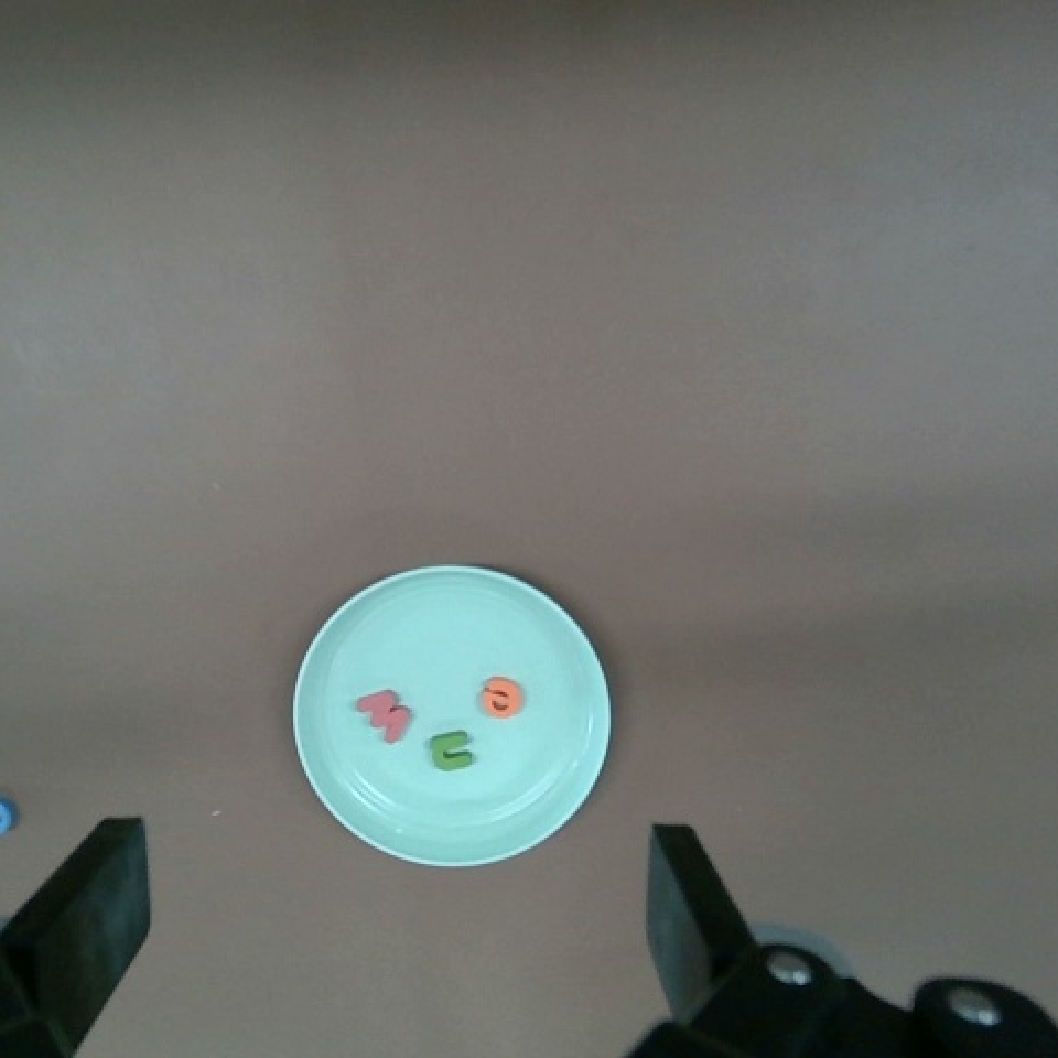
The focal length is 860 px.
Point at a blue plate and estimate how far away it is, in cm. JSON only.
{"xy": [444, 781], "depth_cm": 56.1}
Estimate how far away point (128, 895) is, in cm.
14.2
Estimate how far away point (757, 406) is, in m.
0.519
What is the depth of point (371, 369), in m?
0.526
